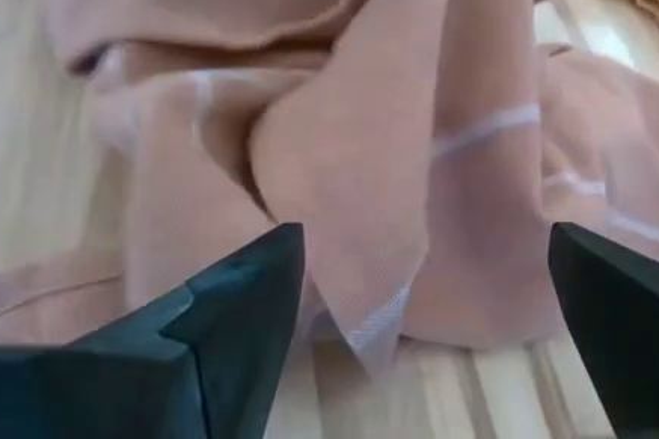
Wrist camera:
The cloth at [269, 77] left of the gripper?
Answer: yep
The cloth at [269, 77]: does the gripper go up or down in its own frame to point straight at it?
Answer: up
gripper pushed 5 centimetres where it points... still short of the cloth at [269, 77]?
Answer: yep
